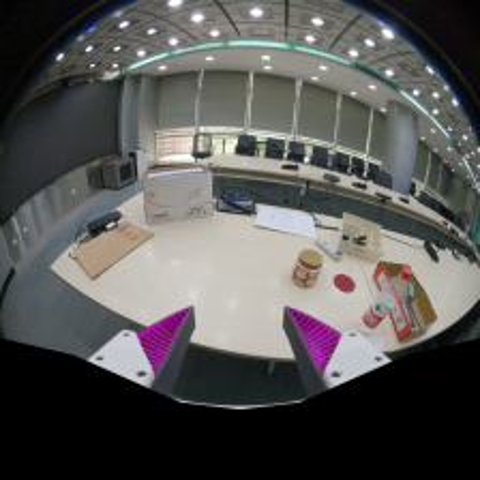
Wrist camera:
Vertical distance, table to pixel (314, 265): 92 millimetres
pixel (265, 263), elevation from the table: 0 millimetres
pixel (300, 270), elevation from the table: 60 millimetres
